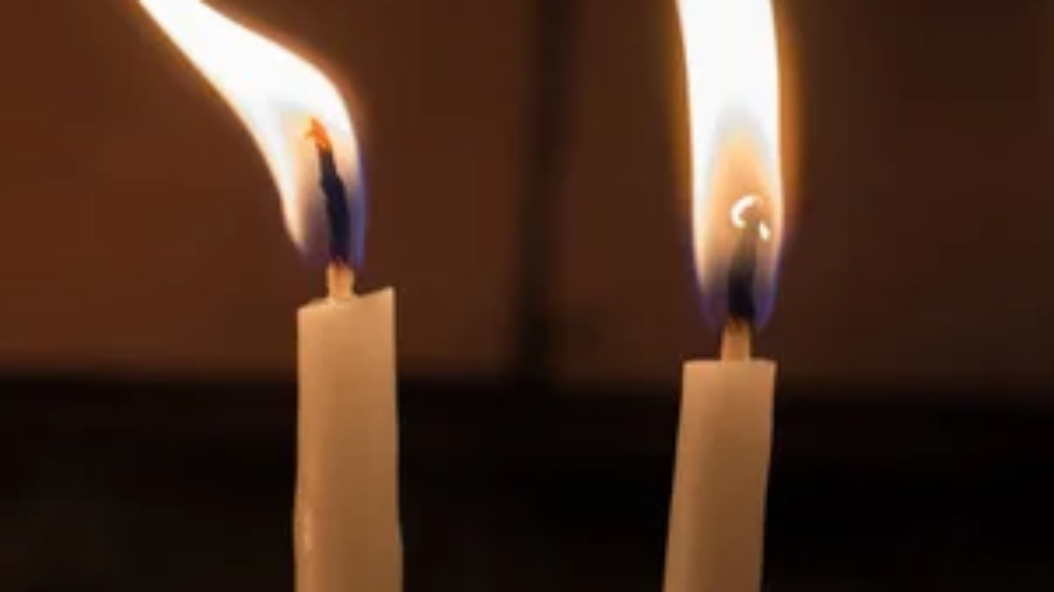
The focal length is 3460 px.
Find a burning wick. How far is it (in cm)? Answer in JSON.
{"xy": [334, 215], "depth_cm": 35.1}
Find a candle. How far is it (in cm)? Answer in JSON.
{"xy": [320, 551], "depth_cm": 34.5}
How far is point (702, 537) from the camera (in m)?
0.35
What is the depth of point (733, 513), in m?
0.35
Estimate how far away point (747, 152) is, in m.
0.37
